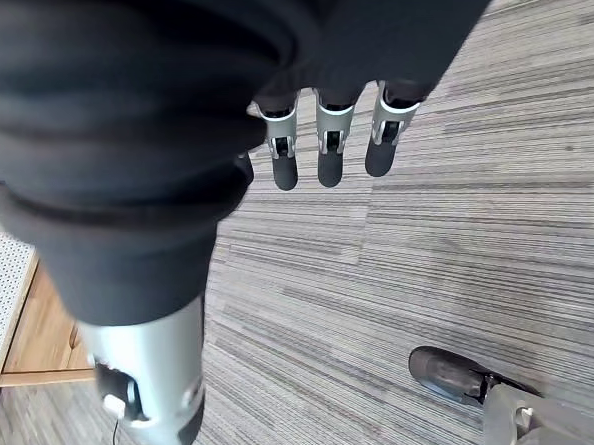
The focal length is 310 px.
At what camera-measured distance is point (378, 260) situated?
62.0 cm

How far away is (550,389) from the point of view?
44.1 cm

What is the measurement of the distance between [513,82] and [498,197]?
197mm

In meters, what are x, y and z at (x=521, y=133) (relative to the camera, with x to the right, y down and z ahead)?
(0.355, -0.141, 0.529)

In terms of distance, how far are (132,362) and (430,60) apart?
0.10m

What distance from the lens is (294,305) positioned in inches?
28.05

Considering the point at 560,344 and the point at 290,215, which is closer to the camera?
the point at 560,344

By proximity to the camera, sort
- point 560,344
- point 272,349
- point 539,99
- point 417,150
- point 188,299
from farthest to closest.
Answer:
point 272,349, point 417,150, point 539,99, point 560,344, point 188,299

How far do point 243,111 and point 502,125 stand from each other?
61.2 cm

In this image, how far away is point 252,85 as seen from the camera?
0.194 feet

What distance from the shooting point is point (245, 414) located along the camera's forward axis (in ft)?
2.38

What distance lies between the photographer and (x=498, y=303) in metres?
0.50

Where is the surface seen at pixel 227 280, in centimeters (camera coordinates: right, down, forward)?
(-19.5, 16.3, 86.7)

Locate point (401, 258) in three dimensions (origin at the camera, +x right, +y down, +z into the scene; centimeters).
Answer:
(19.2, 6.7, 59.5)

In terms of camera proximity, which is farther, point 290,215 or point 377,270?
point 290,215

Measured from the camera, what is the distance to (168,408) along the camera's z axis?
81 mm

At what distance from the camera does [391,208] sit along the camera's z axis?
0.63m

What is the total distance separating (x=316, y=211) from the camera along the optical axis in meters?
0.74

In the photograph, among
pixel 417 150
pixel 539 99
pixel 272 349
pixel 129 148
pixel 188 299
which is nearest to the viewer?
pixel 129 148

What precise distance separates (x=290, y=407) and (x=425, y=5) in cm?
74.0

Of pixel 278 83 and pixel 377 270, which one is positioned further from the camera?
pixel 377 270

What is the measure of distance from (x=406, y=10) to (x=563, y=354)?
21.82 inches

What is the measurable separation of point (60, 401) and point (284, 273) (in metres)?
1.66
